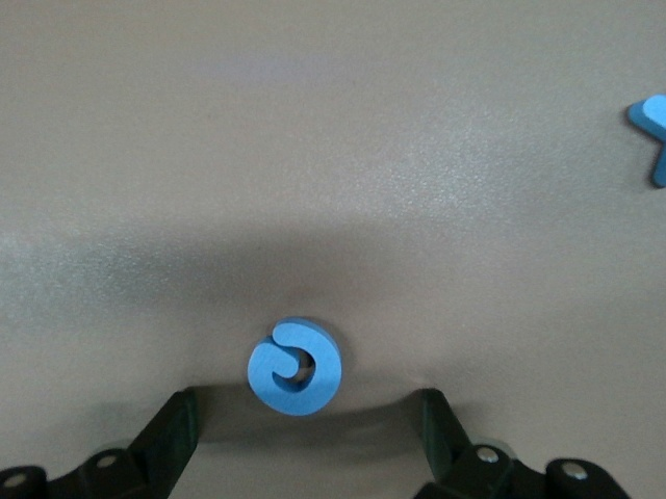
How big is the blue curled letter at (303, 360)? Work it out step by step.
True span ≈ 3.3 cm
Endpoints: (264, 403), (328, 335)
Span in the image = sqrt((328 - 264)^2 + (403 - 335)^2) = 93 px
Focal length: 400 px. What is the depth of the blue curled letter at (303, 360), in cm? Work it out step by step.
Depth = focal length * true span / span in the image = 400 * 3.3 / 93 = 14.2 cm
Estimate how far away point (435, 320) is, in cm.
14.3
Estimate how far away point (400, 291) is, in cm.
14.2
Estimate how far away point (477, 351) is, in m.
0.143
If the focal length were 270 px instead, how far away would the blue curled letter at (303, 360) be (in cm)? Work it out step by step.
Depth = focal length * true span / span in the image = 270 * 3.3 / 93 = 9.6 cm
